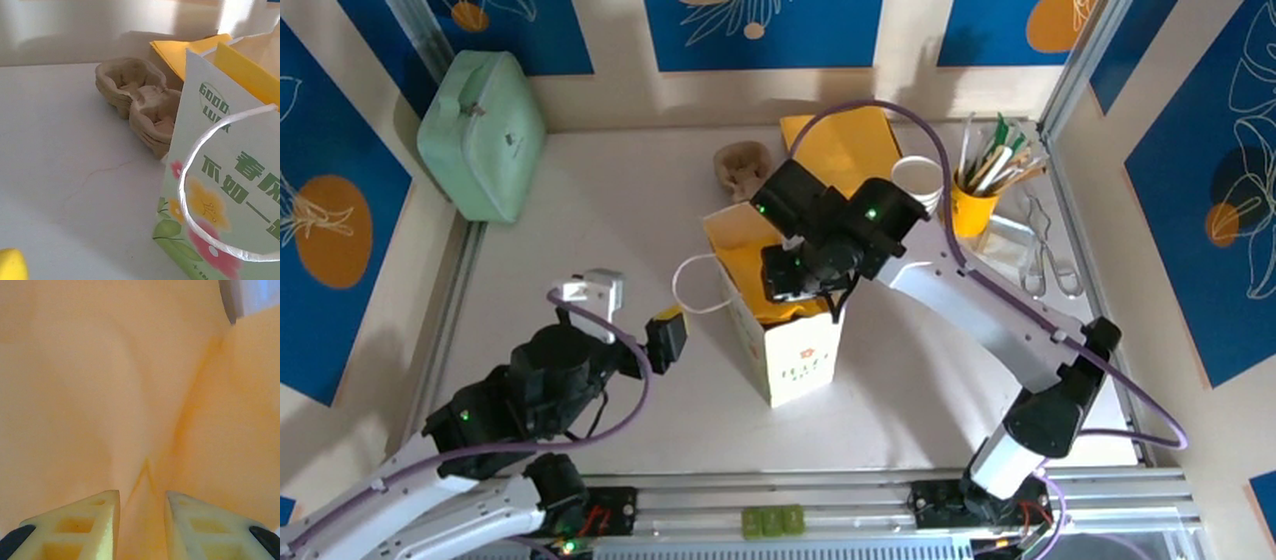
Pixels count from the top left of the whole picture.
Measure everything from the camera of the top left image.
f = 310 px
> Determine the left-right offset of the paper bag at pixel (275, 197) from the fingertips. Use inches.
2.5 in right.
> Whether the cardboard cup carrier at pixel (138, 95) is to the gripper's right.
No.
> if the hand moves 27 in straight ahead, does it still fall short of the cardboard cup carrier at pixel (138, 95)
No.
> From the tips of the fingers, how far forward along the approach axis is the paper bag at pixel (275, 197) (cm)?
9.6 cm.
